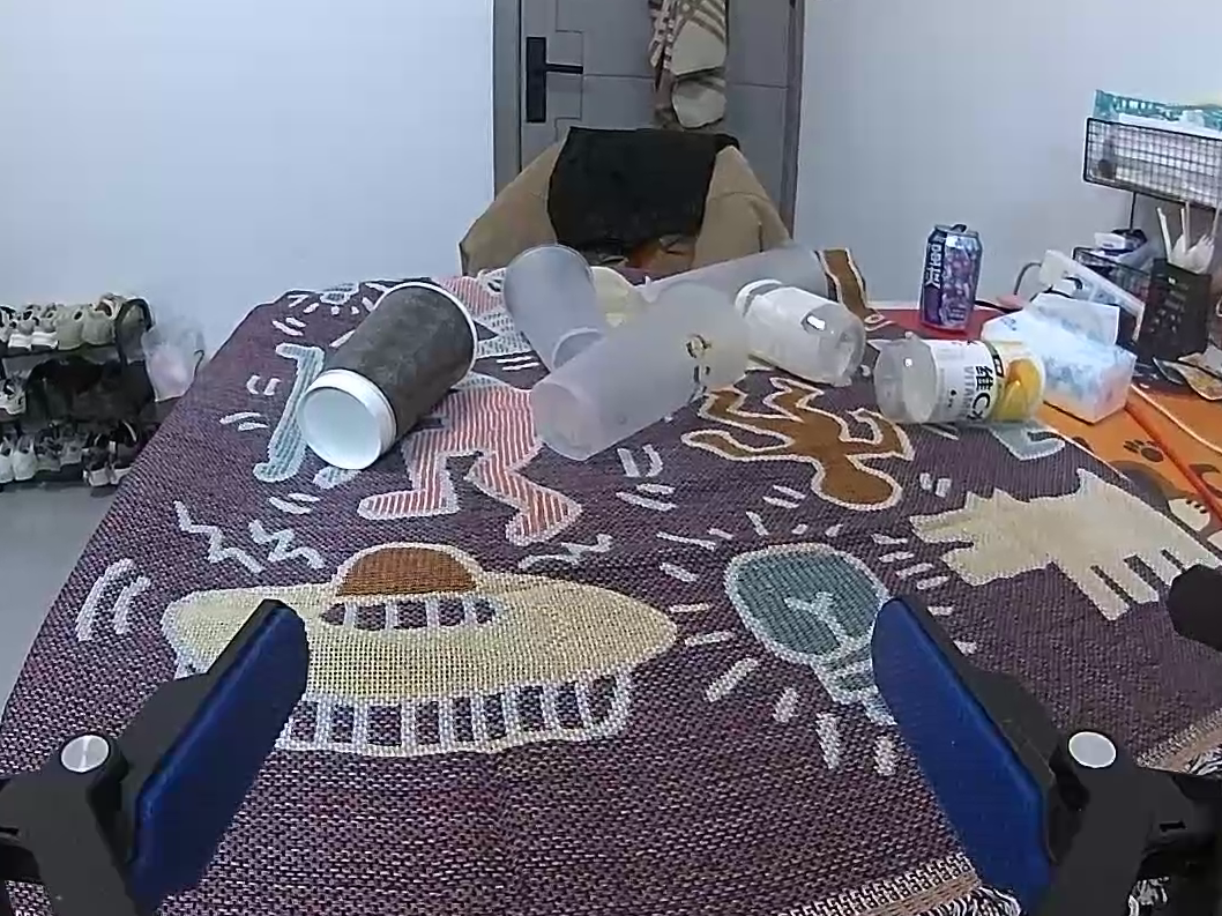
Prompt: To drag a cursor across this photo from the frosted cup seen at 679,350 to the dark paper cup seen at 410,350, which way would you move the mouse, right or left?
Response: left

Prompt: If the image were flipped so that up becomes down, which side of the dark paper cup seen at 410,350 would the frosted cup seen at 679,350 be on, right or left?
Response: right

